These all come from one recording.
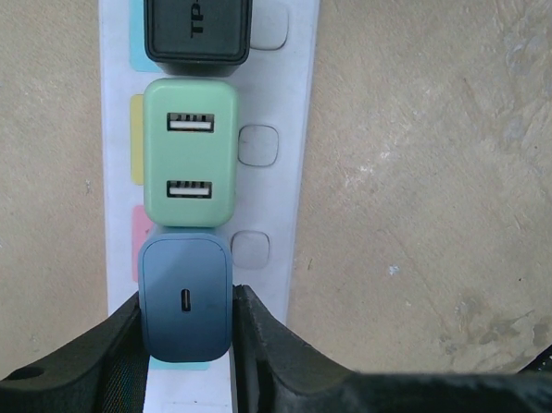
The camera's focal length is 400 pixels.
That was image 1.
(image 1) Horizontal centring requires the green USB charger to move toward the right.
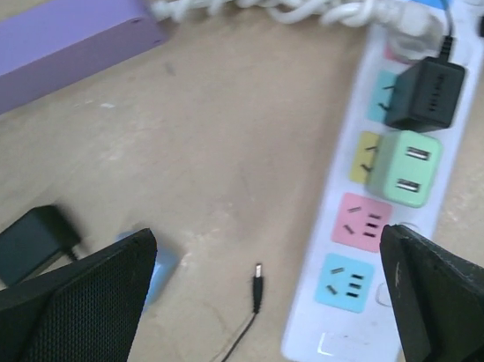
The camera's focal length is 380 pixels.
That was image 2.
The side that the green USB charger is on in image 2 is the right.
